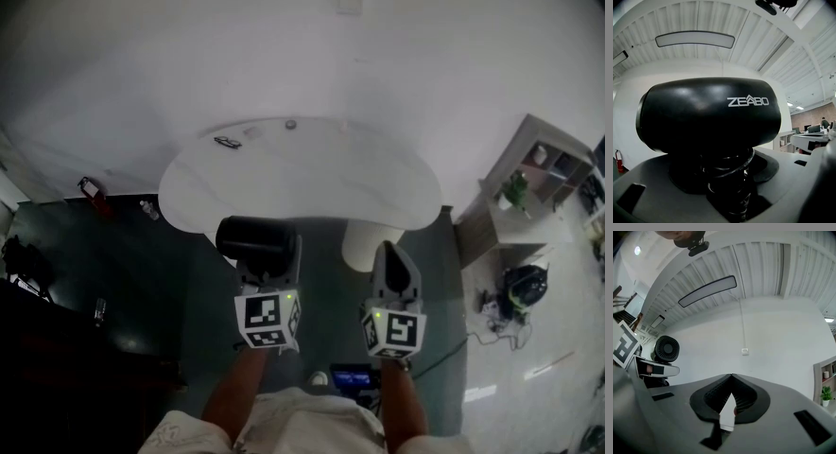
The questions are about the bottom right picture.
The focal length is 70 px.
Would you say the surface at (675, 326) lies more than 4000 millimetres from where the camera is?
no
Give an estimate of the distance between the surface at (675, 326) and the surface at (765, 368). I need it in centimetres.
283.6 centimetres
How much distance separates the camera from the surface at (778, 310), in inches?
35.2 inches
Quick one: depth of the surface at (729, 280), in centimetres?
73.4 centimetres
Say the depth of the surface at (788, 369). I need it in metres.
0.570 metres
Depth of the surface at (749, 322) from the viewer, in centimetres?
104.2 centimetres
